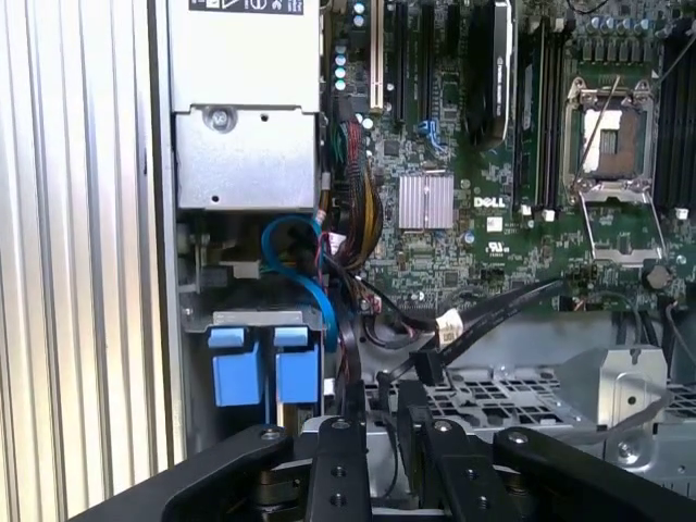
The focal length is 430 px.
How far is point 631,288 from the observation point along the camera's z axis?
368 mm

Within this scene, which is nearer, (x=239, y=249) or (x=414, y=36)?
(x=239, y=249)

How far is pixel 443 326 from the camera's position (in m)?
0.24

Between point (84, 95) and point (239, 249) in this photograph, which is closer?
point (239, 249)

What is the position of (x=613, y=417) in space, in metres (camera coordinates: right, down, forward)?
(0.181, 0.103, 0.290)

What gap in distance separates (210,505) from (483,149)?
276 millimetres

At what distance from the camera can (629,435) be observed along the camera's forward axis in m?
0.29

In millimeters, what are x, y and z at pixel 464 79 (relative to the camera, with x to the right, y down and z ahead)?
(92, -147, 338)

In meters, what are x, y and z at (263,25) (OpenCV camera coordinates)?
(-0.037, -0.106, 0.188)

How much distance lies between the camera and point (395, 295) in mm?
353

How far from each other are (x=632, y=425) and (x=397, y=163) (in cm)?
23.7

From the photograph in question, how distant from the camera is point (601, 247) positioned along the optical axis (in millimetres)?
362

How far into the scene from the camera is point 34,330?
35.5 cm

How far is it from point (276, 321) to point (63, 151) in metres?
0.27

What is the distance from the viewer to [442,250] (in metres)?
0.35

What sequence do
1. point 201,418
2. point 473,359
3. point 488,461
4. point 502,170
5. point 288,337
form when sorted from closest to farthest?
point 488,461, point 288,337, point 201,418, point 502,170, point 473,359

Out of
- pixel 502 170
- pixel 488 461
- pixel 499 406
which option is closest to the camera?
pixel 488 461

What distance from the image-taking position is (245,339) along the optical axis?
0.21m

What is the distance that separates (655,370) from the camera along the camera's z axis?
0.29 metres

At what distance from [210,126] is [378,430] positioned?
212 mm

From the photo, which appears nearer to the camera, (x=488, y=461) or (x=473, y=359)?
(x=488, y=461)

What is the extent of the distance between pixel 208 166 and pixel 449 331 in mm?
149

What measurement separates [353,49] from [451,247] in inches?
6.77
